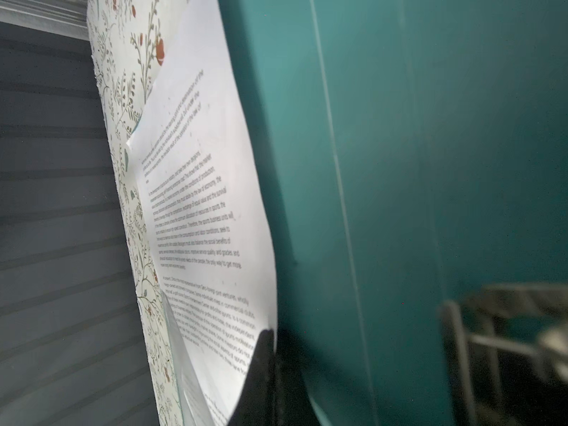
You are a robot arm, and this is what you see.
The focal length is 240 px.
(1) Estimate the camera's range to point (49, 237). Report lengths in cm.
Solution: approx. 34.4 centimetres
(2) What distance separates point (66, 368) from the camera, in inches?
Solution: approx. 14.1 inches
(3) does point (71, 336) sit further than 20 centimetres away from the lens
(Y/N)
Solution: Y
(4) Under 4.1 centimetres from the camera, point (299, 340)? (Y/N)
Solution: N
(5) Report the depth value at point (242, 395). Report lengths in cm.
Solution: approx. 6.5 centimetres
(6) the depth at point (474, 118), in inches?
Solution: approx. 1.7 inches
